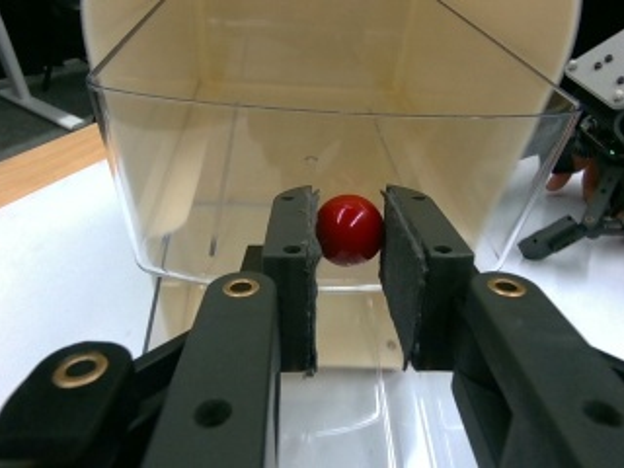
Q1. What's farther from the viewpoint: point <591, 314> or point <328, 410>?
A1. Point <591, 314>

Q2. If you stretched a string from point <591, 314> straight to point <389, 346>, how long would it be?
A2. 15 cm

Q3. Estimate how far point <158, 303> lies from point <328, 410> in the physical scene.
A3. 12 cm

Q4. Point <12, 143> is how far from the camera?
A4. 163 cm

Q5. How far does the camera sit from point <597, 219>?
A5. 28 cm

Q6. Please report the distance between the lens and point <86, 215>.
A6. 31 cm

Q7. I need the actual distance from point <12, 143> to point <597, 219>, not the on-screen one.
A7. 193 cm

